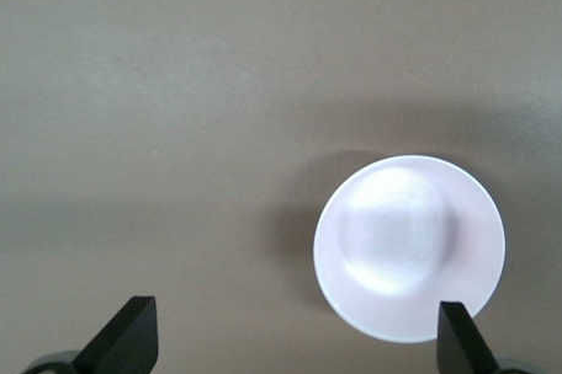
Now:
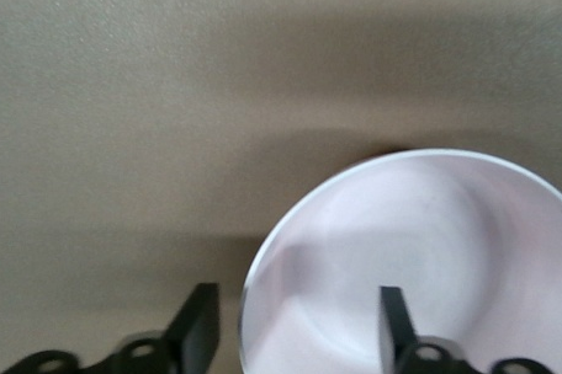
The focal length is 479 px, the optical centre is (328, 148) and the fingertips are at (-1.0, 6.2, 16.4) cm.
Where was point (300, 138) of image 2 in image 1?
[341, 154]
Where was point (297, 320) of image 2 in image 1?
[339, 258]
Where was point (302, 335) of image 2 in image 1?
[341, 266]
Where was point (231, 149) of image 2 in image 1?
[303, 159]
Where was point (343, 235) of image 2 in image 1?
[365, 210]
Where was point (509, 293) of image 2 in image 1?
[460, 246]
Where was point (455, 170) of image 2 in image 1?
[427, 173]
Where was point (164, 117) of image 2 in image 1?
[269, 142]
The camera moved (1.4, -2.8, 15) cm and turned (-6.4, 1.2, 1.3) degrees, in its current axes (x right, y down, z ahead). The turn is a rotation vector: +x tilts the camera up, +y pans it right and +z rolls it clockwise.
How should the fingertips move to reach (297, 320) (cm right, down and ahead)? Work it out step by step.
In image 1: (339, 258)
Lens distortion: small
Corrected for the turn = (339, 258) rotated by (6.4, -1.2, -1.3) degrees = (331, 203)
Shift in y = 203 - 320 = -117 px
Pixels from centre = 203 - 148 = 55 px
Depth = (focal length * move down - pixels from centre * move ahead) / shift = (479 * (-2.8) - 55 * 15) / (-117) = (-1341.2 - 825) / (-117) = -2166.2 / (-117) = 18.5 cm
Right of the camera = (x - centre x) * depth / focal length = (297 - 328) * 18.5 / 479 = -1.2 cm
Down from the camera = (y - centre y) * depth / focal length = (320 - 148) * 18.5 / 479 = 6.6 cm
From the fingertips = (right, down, depth) - fingertips = (-1.2, 6.6, 18.5) - (-1.0, 6.2, 16.4) = (-0.2, 0.4, 2.1) cm
Between the fingers? no
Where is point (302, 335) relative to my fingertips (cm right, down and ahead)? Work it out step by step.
In image 1: (341, 266)
Lens distortion: small
Corrected for the turn = (341, 266) rotated by (6.4, -1.2, -1.3) degrees = (333, 210)
Shift in y = 210 - 335 = -125 px
Pixels from centre = 210 - 148 = 62 px
Depth = (focal length * move down - pixels from centre * move ahead) / shift = (479 * (-2.8) - 62 * 15) / (-125) = (-1341.2 - 930) / (-125) = -2271.2 / (-125) = 18.2 cm
Right of the camera = (x - centre x) * depth / focal length = (302 - 328) * 18.2 / 479 = -1.0 cm
Down from the camera = (y - centre y) * depth / focal length = (335 - 148) * 18.2 / 479 = 7.1 cm
From the fingertips = (right, down, depth) - fingertips = (-1.0, 7.1, 18.2) - (-1.0, 6.2, 16.4) = (0.0, 0.9, 1.8) cm
Between the fingers? no
